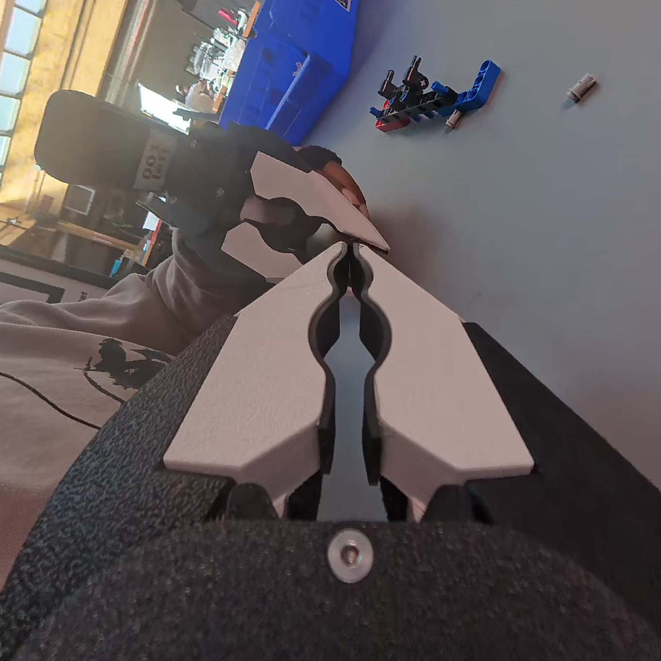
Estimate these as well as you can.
does pixel x=574, y=75 sit closer to the lens than pixel x=524, y=384 does
(Y/N) N.
How much distance lies between pixel x=148, y=298 and pixel x=242, y=477, point to point? Tell me briefly. 0.422 m
Is the camera closer to pixel x=441, y=62 than to pixel x=370, y=315? (Y/N) N.
Pixel x=234, y=67 and pixel x=242, y=477: which of them is farther from the lens? Answer in a sentence. That's pixel x=234, y=67.
depth from camera for pixel x=148, y=298
Tell me briefly. About 0.441 m.
Determine the distance from pixel x=370, y=315 to pixel x=441, y=62. Tell me briefly. Roughly 0.240 m in a straight line.
